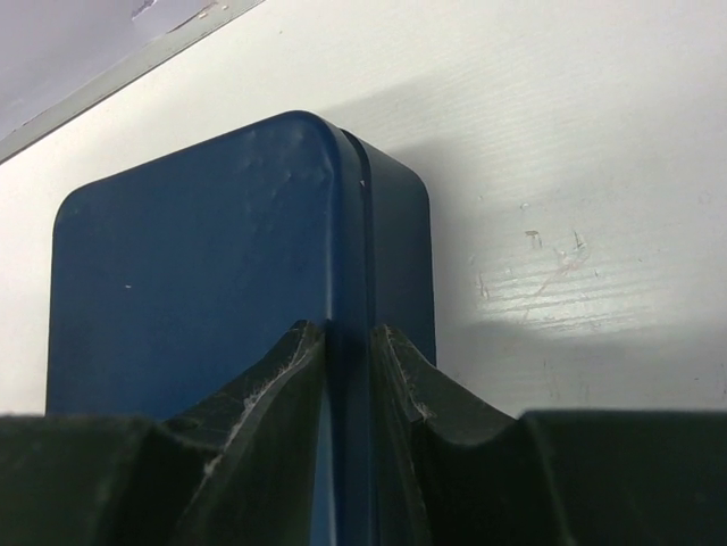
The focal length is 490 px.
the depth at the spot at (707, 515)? 0.030 meters.
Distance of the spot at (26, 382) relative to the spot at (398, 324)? 0.350 meters.
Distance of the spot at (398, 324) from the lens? 0.170 meters.
